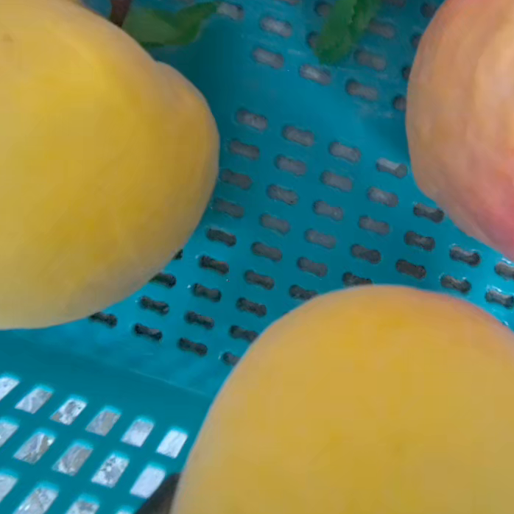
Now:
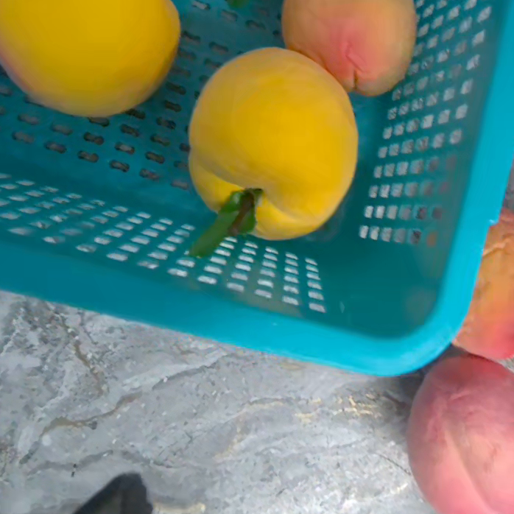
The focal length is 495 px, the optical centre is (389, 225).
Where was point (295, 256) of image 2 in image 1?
out of view
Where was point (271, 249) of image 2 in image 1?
hidden
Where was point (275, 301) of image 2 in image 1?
out of view
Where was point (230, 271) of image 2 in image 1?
out of view
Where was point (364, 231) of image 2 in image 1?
out of view
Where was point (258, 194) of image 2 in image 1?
out of view
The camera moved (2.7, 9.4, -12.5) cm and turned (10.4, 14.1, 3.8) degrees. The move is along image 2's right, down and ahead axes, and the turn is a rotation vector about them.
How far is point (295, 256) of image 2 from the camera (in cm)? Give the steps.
Same point in image 1: out of view, so can't triangulate
Estimated depth ≈ 25.6 cm
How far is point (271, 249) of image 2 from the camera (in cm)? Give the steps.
Same point in image 1: hidden, so can't triangulate
Estimated depth ≈ 25.7 cm
